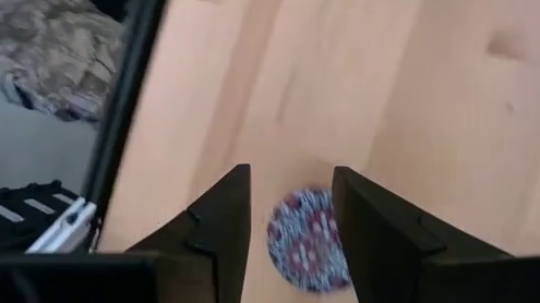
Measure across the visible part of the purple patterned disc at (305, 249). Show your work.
Real size ≈ 5.7 cm
Edge pixels: (293, 192), (315, 292)
Size in the image = √((315 - 293)² + (292 - 192)²) = 102 px
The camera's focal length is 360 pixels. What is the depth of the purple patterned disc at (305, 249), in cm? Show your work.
Depth = focal length × real size / size in the image = 360 × 5.7 / 102 = 20.1 cm
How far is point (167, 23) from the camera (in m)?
0.287
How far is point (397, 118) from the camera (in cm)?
23.1
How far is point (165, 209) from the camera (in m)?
0.279
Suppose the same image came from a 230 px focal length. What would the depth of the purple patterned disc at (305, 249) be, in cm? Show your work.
Depth = focal length × real size / size in the image = 230 × 5.7 / 102 = 12.9 cm
